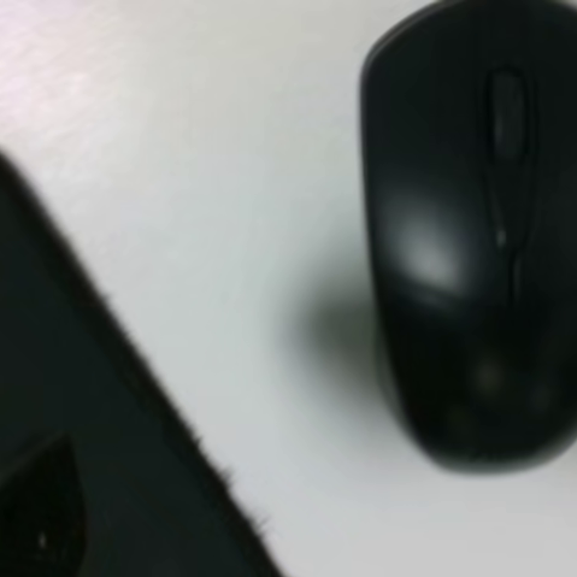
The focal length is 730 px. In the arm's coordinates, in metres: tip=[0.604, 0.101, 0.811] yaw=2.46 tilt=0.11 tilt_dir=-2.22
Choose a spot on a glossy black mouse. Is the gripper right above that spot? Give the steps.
Glossy black mouse: at (501, 229)
Spot straight below the gripper: (371, 333)
Offset right in the image ≈ 0.027 m
Offset up in the image ≈ 0.033 m
Image right, in the arm's axes = (cos(yaw), sin(yaw)) = (cos(2.46), sin(2.46)) = (-0.777, 0.630)
Image up, in the arm's axes = (-sin(yaw), cos(yaw)) = (-0.630, -0.777)
Move = offset right * image right + offset up * image up = 0.027 * (-0.777, 0.630) + 0.033 * (-0.630, -0.777) = (-0.042, -0.009) m
New position = tip + move = (0.604, 0.101) + (-0.042, -0.009) = (0.562, 0.092) m
Length of the move = sqrt((-0.042)^2 + (-0.009)^2) = 0.043 m
Lined up (within 0.02 m)? 0.043 >= 0.02, so no
